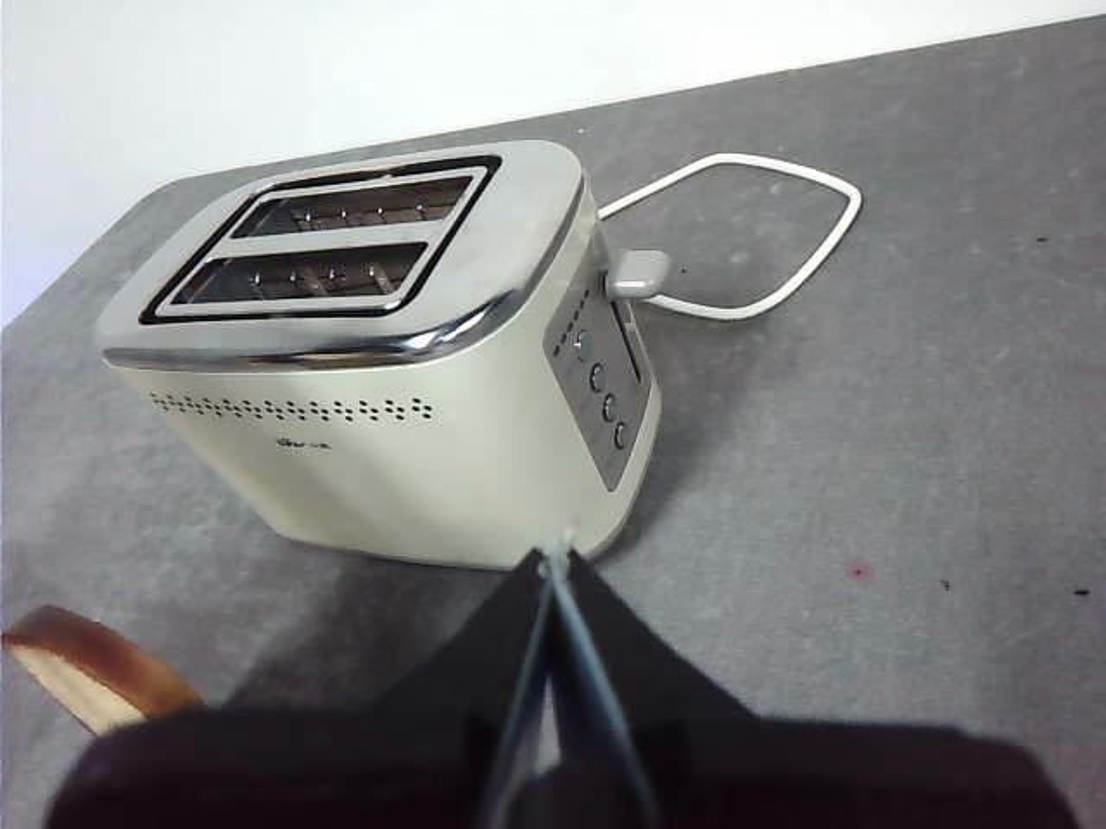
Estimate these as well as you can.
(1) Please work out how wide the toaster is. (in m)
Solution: 0.279 meters.
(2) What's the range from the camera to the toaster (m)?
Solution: 0.308 meters.
